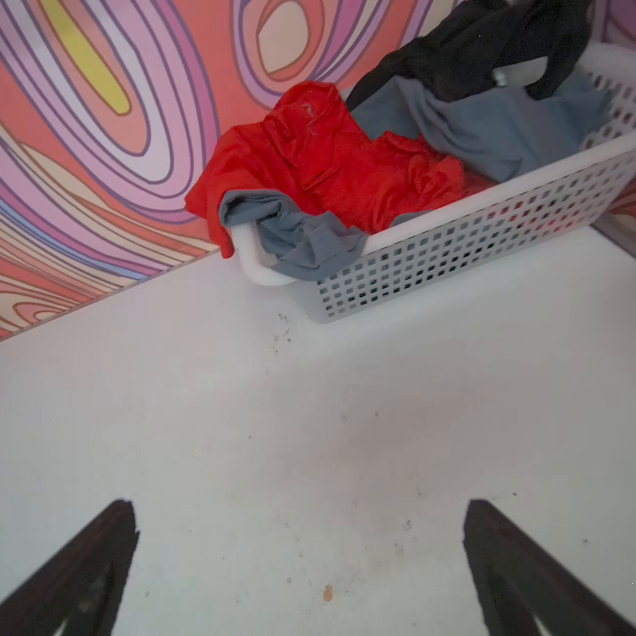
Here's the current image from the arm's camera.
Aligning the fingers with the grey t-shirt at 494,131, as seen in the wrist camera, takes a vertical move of 83 millimetres up.
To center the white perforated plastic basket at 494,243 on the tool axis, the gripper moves 172 millimetres to the right and 4 millimetres up.
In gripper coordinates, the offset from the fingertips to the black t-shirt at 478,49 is 179 millimetres to the right, 148 millimetres up and 349 millimetres forward.
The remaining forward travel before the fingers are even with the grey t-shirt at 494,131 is 251 millimetres.
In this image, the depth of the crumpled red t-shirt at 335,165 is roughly 394 millimetres.
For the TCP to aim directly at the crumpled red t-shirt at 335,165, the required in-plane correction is 48 millimetres to the right and 50 millimetres up.
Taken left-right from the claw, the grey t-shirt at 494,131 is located 161 millimetres to the right.
